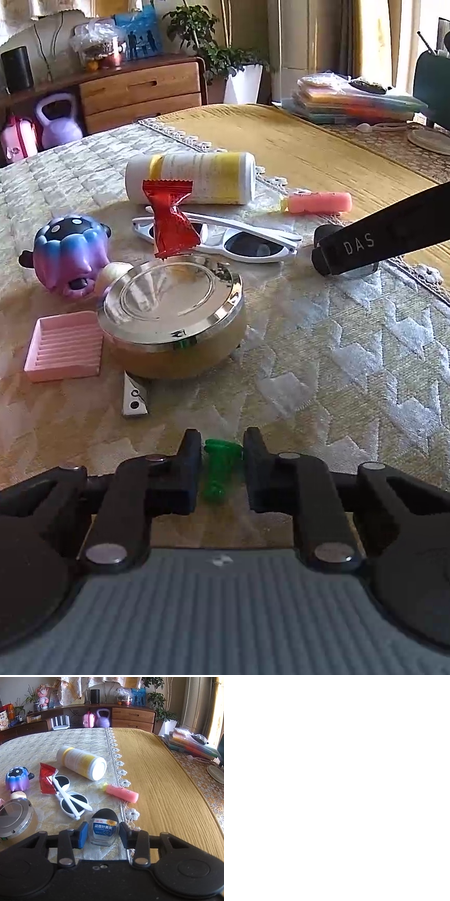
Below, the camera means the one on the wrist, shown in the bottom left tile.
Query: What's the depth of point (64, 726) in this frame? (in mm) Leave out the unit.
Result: 1510
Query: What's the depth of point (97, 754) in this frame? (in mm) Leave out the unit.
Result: 316
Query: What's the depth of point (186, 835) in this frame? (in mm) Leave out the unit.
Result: 160
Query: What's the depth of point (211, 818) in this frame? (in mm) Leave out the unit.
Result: 184
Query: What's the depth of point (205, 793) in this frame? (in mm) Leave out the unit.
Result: 238
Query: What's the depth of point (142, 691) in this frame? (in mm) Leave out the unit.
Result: 1297
